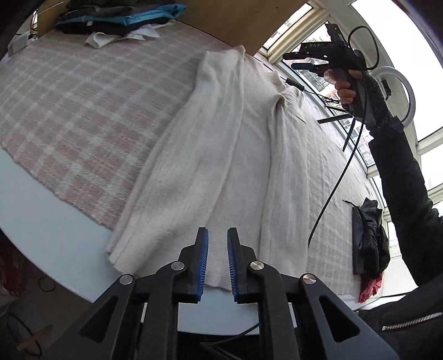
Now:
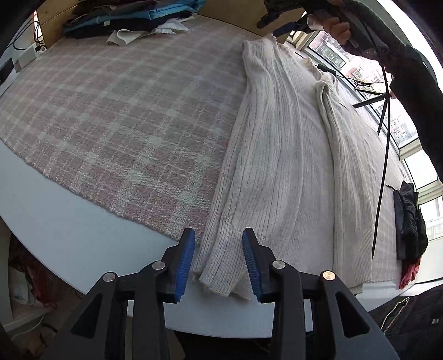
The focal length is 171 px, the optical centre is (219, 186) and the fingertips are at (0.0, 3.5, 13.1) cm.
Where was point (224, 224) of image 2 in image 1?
[134, 215]
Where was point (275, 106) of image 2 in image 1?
[211, 114]
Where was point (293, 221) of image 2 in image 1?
[204, 221]
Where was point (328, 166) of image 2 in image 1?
[263, 175]
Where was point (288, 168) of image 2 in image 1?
[209, 172]
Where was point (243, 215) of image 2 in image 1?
[152, 209]
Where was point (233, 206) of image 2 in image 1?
[144, 200]
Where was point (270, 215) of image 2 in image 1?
[179, 212]
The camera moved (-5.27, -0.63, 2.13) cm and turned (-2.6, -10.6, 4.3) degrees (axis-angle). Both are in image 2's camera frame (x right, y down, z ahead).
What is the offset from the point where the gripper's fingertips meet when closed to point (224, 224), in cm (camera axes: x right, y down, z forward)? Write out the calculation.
Same point in image 1: (134, 215)
Lens distortion: too large to triangulate
Depth ≈ 13.7 cm
Right of the camera = (x − centre x) × depth / focal length = (224 − 219) × 13.7 / 171 = 0.4 cm
Down from the camera = (y − centre y) × depth / focal length = (224 − 186) × 13.7 / 171 = 3.0 cm
From the fingertips = (right, down, depth) − fingertips = (0.4, 3.0, 13.7) − (0.0, 3.5, 13.1) = (0.4, -0.5, 0.6) cm
Between the fingers? maybe
